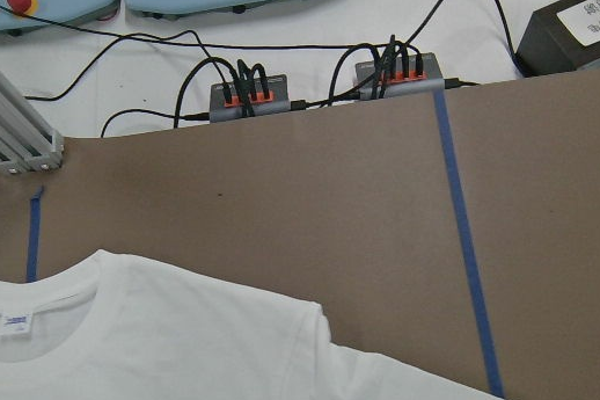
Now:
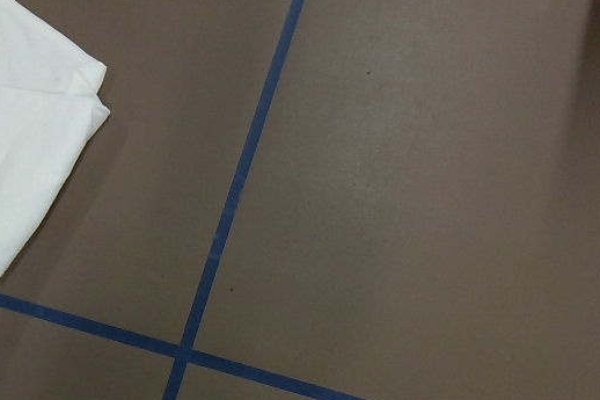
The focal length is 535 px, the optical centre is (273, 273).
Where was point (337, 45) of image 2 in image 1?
[511, 198]
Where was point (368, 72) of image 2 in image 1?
[553, 210]
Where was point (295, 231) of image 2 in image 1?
[569, 388]
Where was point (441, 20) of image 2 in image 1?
[591, 136]
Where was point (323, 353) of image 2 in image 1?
out of view
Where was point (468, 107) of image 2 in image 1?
out of view
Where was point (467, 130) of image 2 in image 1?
out of view
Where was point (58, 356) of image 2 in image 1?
out of view
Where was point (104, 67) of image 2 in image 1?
[317, 305]
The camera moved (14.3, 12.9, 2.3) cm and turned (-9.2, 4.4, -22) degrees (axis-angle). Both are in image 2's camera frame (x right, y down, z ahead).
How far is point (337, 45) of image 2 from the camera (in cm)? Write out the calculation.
In image 1: (511, 198)
Lens distortion: small
Corrected for the turn = (511, 198) rotated by (9.2, -4.4, 22) degrees = (495, 201)
Shift in x = 495 − 337 = 158 px
Pixels from centre = 495 − 273 = 222 px
Depth = (focal length × move right − pixels from centre × move ahead) / shift = (535 × 14.3 − 222 × 2.3) / 158 = (7650.5 − 510.6) / 158 = 7139.9 / 158 = 45.2 cm
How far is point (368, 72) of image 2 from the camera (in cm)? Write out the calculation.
In image 1: (553, 210)
Lens distortion: small
Corrected for the turn = (553, 210) rotated by (9.2, -4.4, 22) degrees = (526, 228)
Shift in x = 526 − 368 = 158 px
Pixels from centre = 526 − 273 = 253 px
Depth = (focal length × move right − pixels from centre × move ahead) / shift = (535 × 14.3 − 253 × 2.3) / 158 = (7650.5 − 581.9) / 158 = 7068.6 / 158 = 44.7 cm
